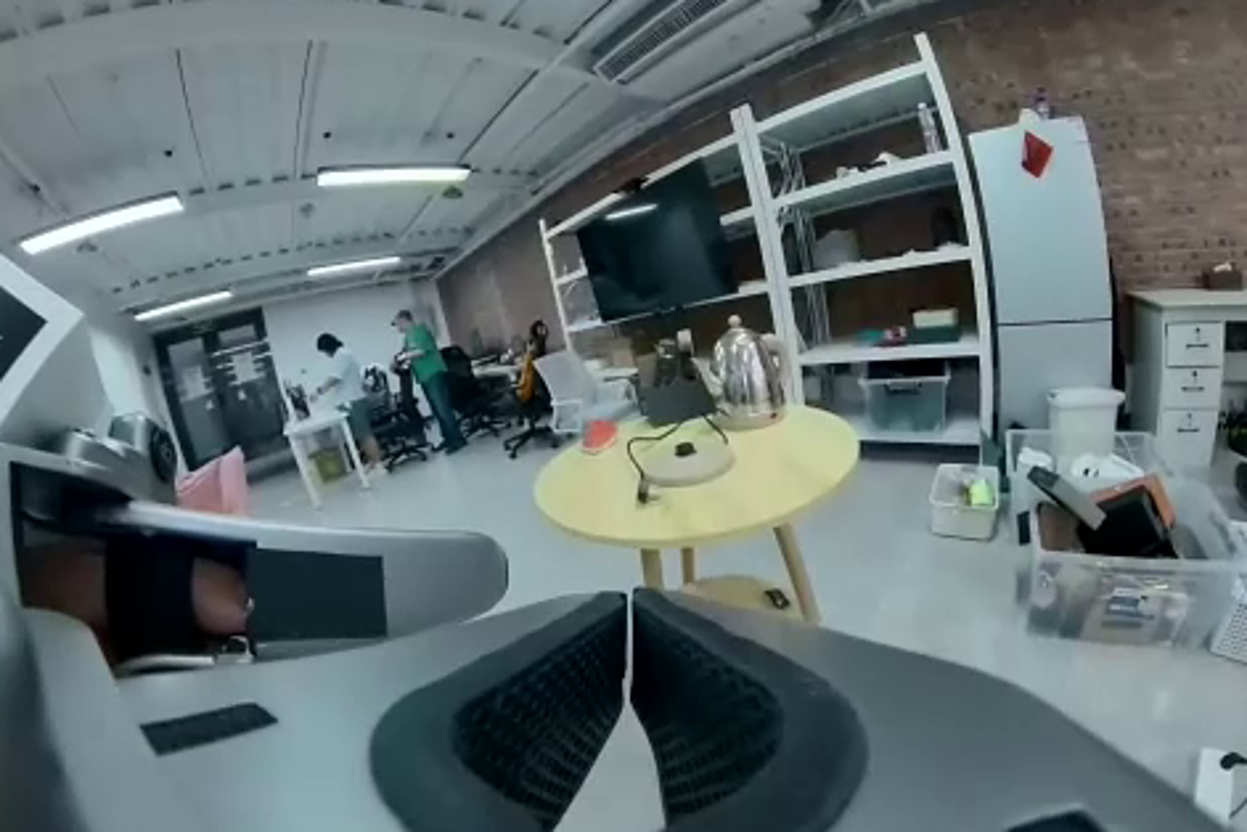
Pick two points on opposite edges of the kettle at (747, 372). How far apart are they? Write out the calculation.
Actual size: about 17.1 cm
Edges: (700, 372), (782, 372)
Size in the image = 782 - 700 = 82 px
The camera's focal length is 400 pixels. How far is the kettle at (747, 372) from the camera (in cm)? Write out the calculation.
Distance = focal length * actual size / size in the image = 400 * 17.1 / 82 = 83.4 cm
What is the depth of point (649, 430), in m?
0.926
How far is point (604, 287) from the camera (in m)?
2.731
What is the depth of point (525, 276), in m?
4.765
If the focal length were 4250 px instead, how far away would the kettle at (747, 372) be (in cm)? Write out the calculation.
Distance = focal length * actual size / size in the image = 4250 * 17.1 / 82 = 886.3 cm
